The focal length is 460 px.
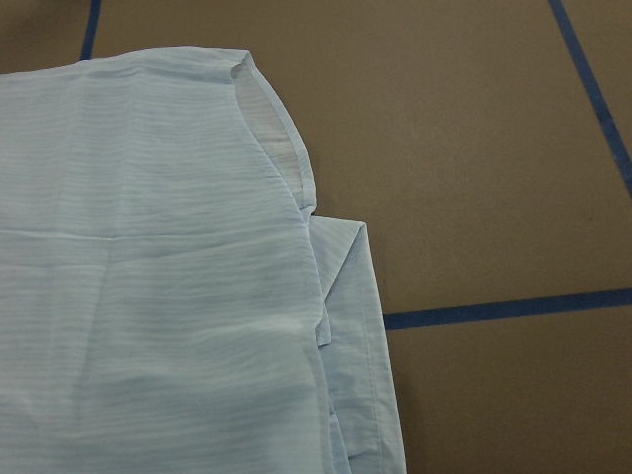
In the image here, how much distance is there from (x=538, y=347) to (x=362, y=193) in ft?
0.472

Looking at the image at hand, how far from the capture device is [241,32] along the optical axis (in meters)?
0.400

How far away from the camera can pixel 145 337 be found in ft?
0.937

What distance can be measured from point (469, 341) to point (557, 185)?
123 millimetres

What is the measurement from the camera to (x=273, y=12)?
40.6cm

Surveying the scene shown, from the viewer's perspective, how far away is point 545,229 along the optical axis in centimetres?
29.3

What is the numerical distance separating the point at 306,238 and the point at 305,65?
157mm

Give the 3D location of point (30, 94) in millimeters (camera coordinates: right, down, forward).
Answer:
(-244, -122, 394)

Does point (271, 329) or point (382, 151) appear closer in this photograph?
point (271, 329)

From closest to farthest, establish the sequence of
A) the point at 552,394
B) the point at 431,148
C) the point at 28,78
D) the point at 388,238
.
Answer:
the point at 552,394 → the point at 388,238 → the point at 431,148 → the point at 28,78

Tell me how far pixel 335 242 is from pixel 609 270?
0.544 ft

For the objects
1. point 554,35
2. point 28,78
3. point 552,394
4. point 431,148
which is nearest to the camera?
point 552,394

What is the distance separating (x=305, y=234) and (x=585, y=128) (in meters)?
0.209

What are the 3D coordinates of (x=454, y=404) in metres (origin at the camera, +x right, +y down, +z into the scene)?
(0.076, 0.092, 0.255)

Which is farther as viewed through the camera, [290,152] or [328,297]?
[290,152]

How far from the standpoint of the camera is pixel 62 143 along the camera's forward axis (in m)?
0.367

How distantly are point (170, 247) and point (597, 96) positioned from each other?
0.319 meters

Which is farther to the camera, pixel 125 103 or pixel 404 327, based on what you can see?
pixel 125 103

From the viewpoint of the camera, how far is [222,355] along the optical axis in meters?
0.271

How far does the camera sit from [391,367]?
0.877 ft

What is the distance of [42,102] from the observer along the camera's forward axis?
1.274ft

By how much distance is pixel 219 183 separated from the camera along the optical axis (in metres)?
0.326

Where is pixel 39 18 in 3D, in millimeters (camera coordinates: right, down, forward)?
(-263, -208, 437)
